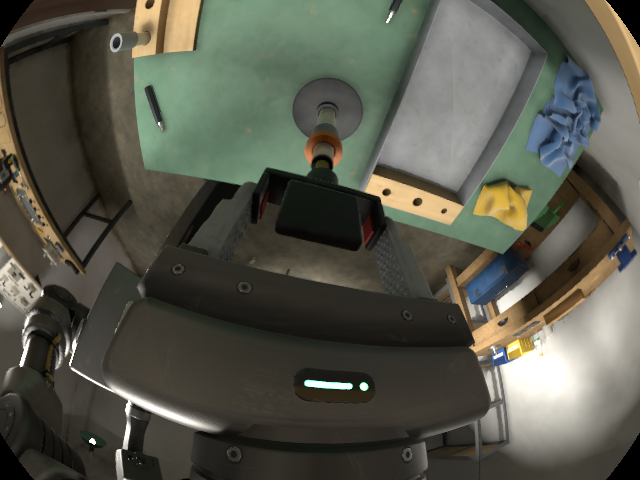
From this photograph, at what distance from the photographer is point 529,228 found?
1.169 metres

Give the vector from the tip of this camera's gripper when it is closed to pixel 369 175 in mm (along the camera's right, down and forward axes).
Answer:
(89, -95, 231)

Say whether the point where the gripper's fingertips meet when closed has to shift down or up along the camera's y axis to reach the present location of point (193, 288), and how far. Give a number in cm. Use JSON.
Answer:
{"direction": "down", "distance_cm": 3.3}

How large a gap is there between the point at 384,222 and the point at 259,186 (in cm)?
7.9

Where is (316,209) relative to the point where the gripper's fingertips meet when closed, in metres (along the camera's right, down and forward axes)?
(-0.001, 0.002, -0.025)

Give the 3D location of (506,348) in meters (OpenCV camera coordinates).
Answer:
(1.512, 0.880, 1.229)

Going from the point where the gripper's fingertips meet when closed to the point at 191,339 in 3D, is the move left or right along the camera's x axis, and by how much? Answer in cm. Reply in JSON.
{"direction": "left", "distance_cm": 2.7}

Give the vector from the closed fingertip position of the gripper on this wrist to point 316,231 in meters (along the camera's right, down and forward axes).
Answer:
(-0.001, 0.015, -0.036)

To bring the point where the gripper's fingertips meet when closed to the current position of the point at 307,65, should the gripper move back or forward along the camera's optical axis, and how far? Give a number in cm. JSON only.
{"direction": "forward", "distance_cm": 13.5}

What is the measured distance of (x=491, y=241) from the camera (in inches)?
21.38

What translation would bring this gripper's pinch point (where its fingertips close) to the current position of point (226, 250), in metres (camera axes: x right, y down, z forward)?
(-0.041, 0.024, -0.057)

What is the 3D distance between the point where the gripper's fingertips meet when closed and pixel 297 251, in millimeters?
1708

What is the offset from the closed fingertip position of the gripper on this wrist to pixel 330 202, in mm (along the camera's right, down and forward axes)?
(8, -3, -17)

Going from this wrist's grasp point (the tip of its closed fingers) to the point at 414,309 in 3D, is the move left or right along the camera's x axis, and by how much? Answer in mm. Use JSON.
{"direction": "right", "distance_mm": 33}

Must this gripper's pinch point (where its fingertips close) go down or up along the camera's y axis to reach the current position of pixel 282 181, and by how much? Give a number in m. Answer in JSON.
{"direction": "up", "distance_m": 0.019}

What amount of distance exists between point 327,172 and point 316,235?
64 millimetres

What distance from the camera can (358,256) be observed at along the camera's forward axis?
1.852 meters

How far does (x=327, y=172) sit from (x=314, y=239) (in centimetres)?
6.4

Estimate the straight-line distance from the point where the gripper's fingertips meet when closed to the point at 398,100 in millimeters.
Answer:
272

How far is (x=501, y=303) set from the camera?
64.47 inches
